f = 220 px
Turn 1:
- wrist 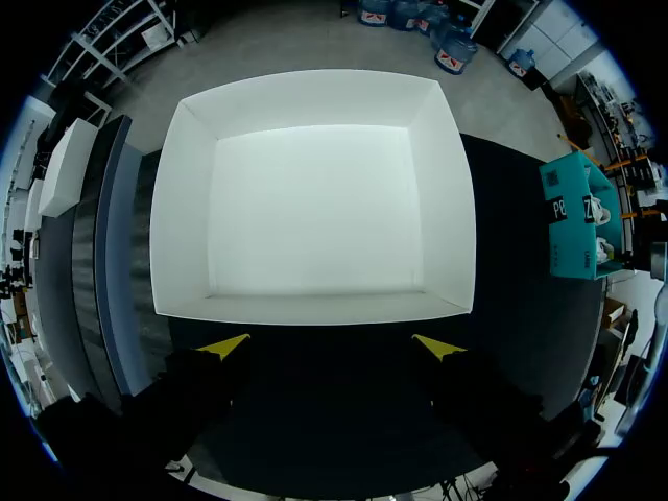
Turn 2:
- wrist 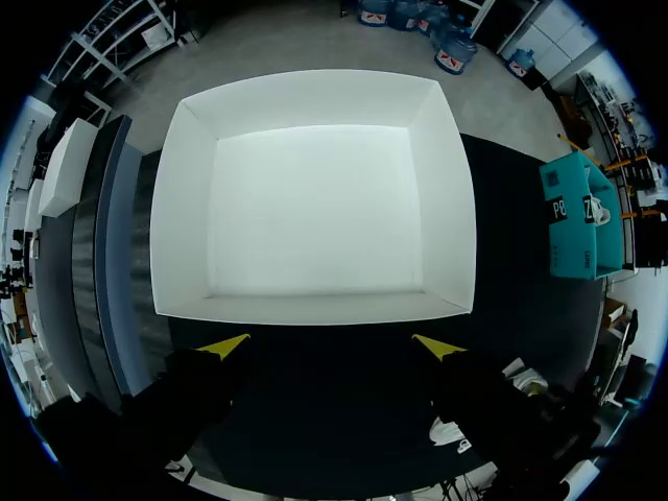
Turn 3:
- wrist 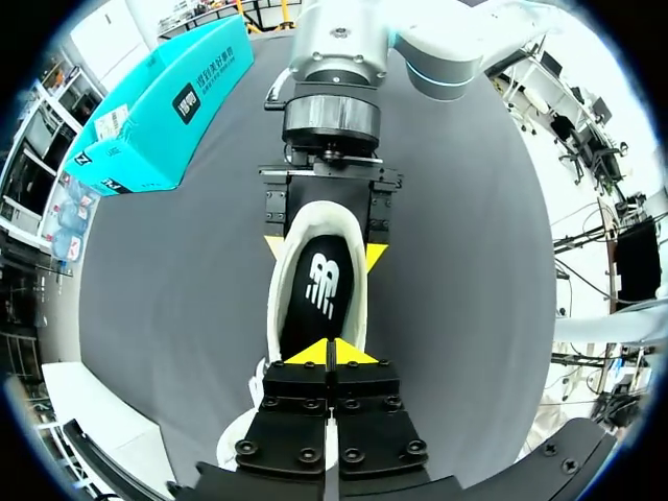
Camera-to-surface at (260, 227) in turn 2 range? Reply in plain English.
It's roughly 34.5cm from the lens.
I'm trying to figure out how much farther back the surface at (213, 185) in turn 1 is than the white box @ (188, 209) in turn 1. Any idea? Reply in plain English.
The surface at (213, 185) in turn 1 is farther by 6.2cm.
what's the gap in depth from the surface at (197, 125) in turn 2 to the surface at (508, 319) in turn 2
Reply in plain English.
8.0cm farther.
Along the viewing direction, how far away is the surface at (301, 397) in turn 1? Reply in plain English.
Around 34.6cm.
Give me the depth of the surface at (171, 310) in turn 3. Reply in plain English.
Roughly 23.6cm.
